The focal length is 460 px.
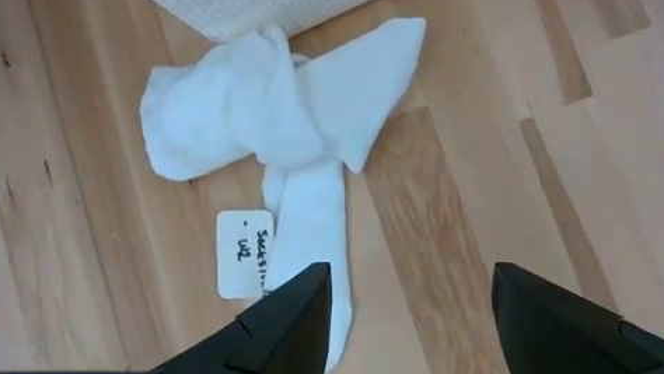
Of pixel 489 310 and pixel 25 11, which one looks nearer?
pixel 489 310

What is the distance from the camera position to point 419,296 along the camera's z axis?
0.24 m

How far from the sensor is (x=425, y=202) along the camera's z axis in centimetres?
24.3

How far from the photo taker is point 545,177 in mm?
233

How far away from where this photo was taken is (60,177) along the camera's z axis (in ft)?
0.92

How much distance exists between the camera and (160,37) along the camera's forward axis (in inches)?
11.08

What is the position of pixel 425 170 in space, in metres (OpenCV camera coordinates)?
(0.051, -0.009, 0.245)

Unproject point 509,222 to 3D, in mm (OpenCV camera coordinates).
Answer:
(95, 19, 234)

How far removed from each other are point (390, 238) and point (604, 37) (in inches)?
6.32

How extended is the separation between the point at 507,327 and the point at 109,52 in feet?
0.92

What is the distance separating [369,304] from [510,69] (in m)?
0.15

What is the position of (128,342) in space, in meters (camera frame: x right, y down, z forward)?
(-0.114, 0.088, 0.261)

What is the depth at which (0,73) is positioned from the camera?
0.973 ft

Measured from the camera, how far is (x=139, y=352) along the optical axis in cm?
25.9

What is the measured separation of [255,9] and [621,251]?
219 millimetres

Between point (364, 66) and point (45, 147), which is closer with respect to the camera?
point (364, 66)

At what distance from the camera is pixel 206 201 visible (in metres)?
0.26

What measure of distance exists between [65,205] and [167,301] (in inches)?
3.36

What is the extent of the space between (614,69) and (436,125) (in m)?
0.10

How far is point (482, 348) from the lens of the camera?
22.8 cm

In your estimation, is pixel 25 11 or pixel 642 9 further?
pixel 25 11
